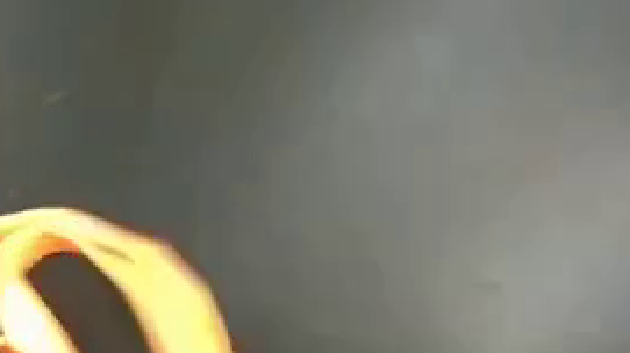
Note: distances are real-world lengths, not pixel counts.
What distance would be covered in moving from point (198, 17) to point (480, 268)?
0.225 feet

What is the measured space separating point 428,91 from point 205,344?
61mm

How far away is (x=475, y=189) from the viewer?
141mm

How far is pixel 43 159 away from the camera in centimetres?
13.3

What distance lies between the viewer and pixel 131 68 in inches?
5.49

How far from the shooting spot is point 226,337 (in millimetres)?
128

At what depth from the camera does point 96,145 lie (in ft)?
0.442

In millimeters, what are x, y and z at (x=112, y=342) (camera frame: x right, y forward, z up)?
(-35, 125, -29)

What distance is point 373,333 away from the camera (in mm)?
132

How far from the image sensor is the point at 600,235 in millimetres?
141

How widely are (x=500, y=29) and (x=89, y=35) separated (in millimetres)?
76

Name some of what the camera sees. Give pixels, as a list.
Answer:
- orange-yellow band (49, 326)

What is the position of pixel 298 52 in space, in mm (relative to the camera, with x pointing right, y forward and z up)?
(-4, 144, 23)

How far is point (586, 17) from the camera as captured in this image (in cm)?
15.2
